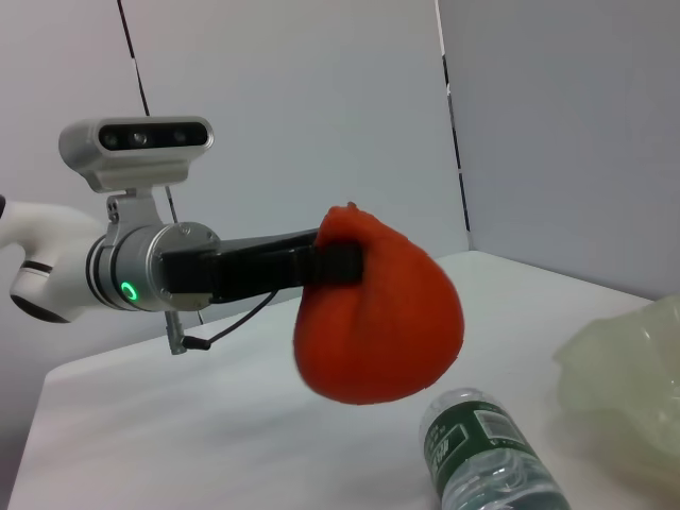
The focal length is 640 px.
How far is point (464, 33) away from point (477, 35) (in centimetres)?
2.9

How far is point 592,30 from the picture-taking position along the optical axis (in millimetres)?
633

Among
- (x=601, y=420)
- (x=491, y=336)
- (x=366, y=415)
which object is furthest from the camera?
(x=491, y=336)

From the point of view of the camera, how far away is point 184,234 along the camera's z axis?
0.38 m

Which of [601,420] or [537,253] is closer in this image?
[601,420]

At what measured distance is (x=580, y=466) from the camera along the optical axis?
40.5 centimetres

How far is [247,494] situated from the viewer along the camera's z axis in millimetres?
443

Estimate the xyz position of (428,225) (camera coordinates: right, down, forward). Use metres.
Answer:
(0.118, -0.045, 0.931)

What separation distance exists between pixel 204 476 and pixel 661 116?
19.40 inches

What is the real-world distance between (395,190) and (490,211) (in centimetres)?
13.4

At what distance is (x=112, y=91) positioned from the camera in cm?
78.1

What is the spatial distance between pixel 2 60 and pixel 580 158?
65.6 cm

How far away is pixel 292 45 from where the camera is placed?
830 mm

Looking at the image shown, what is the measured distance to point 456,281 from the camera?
0.82 m

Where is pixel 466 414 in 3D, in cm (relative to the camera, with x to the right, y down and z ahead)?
(6.8, 9.0, 36.9)

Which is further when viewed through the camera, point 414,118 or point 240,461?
point 414,118

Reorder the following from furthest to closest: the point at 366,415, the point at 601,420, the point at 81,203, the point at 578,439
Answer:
the point at 81,203, the point at 366,415, the point at 578,439, the point at 601,420

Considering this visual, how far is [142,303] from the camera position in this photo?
0.38 m

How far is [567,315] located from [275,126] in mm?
435

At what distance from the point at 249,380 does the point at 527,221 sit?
408mm

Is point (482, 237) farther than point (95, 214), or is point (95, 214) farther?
point (482, 237)

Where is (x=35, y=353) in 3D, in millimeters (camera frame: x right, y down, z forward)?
(-379, 118, 790)

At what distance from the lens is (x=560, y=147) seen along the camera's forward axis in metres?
0.72
